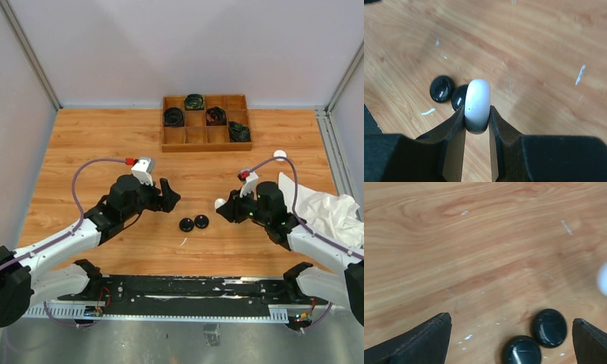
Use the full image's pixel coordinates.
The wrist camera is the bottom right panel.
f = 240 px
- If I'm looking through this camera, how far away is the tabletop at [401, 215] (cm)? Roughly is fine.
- 28 cm
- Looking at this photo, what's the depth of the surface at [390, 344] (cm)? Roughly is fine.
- 10 cm
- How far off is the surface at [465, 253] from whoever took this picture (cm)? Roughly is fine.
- 30 cm
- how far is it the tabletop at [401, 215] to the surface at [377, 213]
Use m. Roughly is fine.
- 0.02 m
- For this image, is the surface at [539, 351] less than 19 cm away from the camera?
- no
